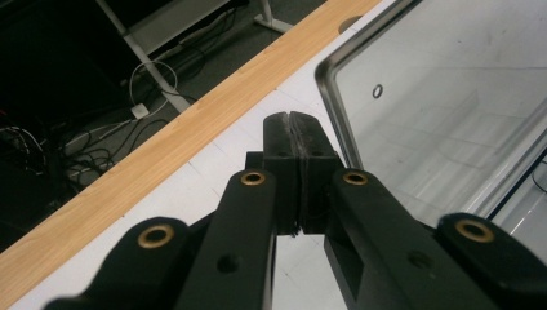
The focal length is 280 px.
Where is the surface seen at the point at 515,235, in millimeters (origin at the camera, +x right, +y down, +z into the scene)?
(145, 48, 167)

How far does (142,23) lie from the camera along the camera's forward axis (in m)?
1.337

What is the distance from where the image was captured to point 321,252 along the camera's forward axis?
195mm

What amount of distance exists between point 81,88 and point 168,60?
0.606 metres

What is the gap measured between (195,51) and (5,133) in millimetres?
1064

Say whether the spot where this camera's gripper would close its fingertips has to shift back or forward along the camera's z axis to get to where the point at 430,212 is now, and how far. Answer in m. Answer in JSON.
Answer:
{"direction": "forward", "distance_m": 0.083}

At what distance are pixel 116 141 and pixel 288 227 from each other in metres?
1.636

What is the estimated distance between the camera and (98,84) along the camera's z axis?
1.353 meters

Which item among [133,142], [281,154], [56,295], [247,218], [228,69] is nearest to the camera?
[247,218]

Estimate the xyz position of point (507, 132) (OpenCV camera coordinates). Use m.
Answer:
(0.175, -0.018, 0.208)

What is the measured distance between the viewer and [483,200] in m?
0.142

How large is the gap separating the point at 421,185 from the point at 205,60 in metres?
1.695

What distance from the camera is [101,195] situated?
318 mm

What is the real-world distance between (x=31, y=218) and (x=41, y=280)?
113.6 centimetres

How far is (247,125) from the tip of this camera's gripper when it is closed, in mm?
185

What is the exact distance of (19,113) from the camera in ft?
4.679

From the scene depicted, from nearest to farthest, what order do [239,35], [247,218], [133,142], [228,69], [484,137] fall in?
1. [247,218]
2. [484,137]
3. [133,142]
4. [228,69]
5. [239,35]

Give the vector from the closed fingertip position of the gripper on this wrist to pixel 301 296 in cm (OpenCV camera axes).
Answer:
(1.3, 9.7, 7.6)

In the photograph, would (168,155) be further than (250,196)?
Yes

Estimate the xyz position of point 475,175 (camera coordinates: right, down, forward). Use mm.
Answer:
(143, 14, 197)

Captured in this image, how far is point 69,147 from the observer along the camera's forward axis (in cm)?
158.6

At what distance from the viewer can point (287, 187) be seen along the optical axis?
9.1 centimetres

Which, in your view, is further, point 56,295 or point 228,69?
point 228,69

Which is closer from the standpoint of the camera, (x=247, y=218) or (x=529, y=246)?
(x=247, y=218)

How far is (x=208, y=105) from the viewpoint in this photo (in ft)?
1.170

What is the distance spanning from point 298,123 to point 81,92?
1.616m

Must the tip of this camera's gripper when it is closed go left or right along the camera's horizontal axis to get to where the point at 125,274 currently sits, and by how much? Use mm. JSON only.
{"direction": "left", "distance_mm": 32}
